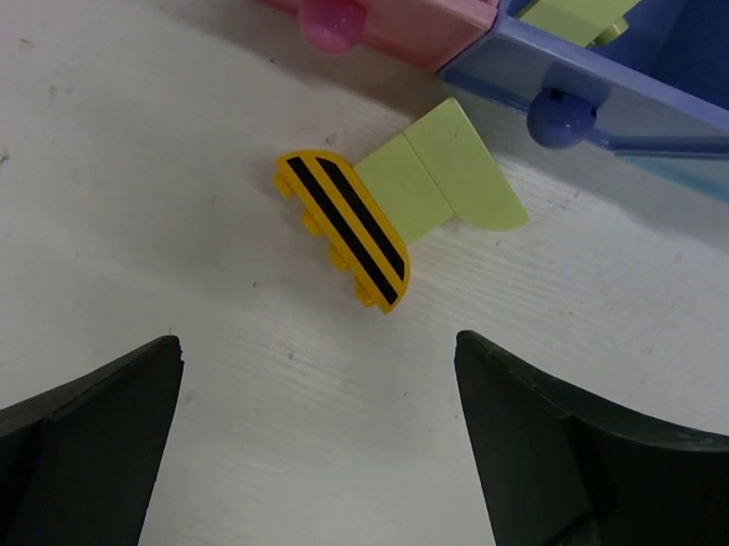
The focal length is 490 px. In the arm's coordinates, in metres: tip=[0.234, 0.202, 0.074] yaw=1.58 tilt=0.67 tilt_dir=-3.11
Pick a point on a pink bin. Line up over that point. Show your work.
Pink bin: pixel (424, 24)
Going straight down, the gripper lands at: (324, 302)
Gap right in the image ≈ 0.029 m
Gap up in the image ≈ 0.087 m
Image right, in the arm's axes = (cos(yaw), sin(yaw)) = (cos(1.58), sin(1.58)) = (-0.009, 1.000)
Image up, in the arm's axes = (-sin(yaw), cos(yaw)) = (-1.000, -0.009)
Move = gap right · image right + gap up · image up = 0.029 · (-0.009, 1.000) + 0.087 · (-1.000, -0.009) = (-0.087, 0.028) m
Goal = tip + move = (0.234, 0.202) + (-0.087, 0.028) = (0.147, 0.230) m
Length of the move = √((-0.087)² + 0.028²) = 0.091 m
Lined up before the move (within 0.02 m)? 0.091 ≥ 0.02, so no
